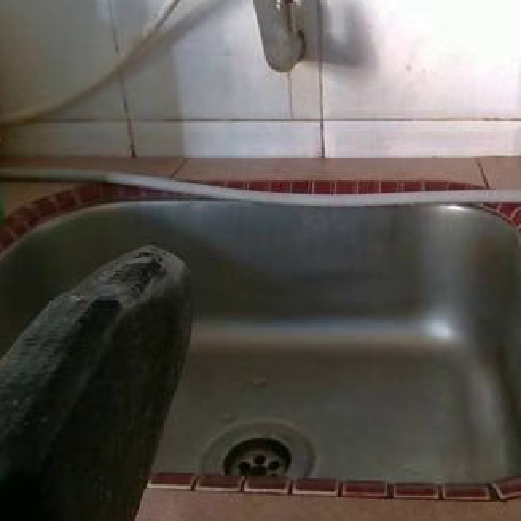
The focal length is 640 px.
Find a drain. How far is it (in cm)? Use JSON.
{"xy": [255, 456], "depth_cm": 48.3}
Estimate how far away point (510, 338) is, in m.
0.46
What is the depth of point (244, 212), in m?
0.54
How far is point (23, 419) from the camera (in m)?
0.06
